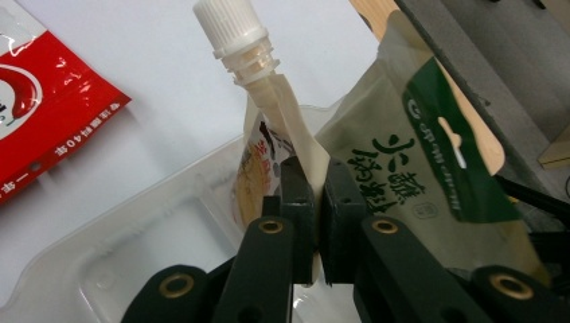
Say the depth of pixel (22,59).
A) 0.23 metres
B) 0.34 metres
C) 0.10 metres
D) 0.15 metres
A
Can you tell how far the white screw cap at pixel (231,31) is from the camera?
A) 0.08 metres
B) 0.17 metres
A
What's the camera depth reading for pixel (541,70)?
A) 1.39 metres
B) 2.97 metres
A
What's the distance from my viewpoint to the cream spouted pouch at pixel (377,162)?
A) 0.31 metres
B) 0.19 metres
B
